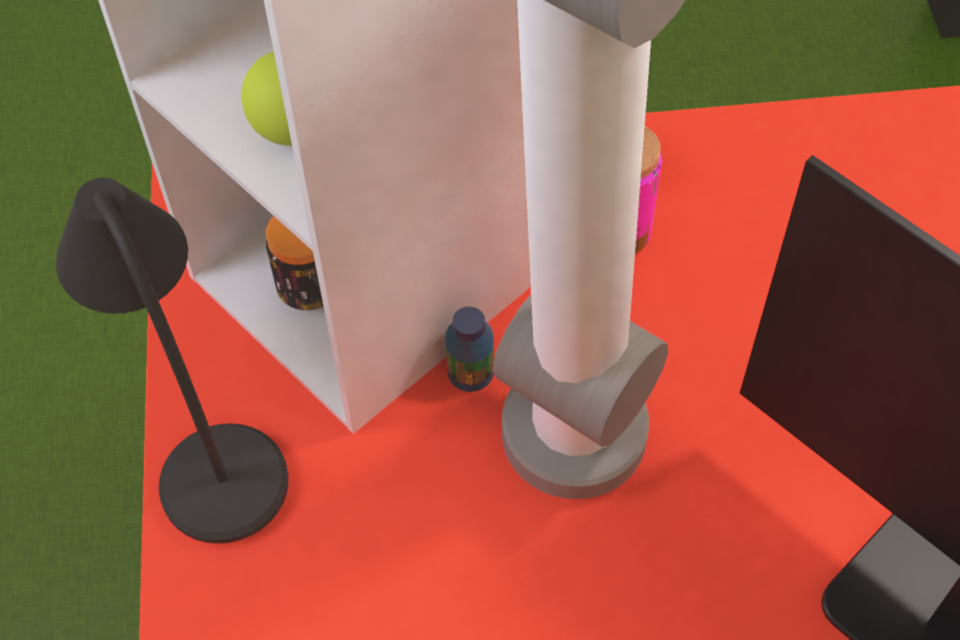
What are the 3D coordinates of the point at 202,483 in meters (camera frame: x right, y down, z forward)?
(-0.254, 0.149, 1.309)

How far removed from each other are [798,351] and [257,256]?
57.3 cm

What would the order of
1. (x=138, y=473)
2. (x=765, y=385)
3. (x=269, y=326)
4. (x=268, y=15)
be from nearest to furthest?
(x=268, y=15)
(x=765, y=385)
(x=269, y=326)
(x=138, y=473)

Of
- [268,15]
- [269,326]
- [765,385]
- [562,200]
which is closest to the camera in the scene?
[268,15]

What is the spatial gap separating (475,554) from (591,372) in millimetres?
227

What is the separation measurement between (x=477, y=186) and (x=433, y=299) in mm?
128

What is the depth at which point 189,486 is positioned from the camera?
1307 millimetres

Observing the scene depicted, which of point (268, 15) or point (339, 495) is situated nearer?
point (268, 15)

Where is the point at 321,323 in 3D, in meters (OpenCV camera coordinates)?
(-0.156, 0.003, 1.410)

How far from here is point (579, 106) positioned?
85.8 cm

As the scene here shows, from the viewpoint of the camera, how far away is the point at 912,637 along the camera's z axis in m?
1.231

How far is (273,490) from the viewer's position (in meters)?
1.304

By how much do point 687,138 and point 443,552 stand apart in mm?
540

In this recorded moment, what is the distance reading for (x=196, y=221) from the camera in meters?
1.385

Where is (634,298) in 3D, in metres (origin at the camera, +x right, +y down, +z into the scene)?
(0.154, -0.021, 1.431)

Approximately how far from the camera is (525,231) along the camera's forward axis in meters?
1.348

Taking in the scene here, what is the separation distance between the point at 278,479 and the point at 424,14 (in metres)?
0.495

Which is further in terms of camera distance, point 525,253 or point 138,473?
point 138,473

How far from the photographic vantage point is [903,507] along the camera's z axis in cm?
119.6

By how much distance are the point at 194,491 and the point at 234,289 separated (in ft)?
0.746

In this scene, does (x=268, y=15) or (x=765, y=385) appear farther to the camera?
(x=765, y=385)

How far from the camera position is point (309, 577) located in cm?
127.8

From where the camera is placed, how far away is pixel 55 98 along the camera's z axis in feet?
8.511
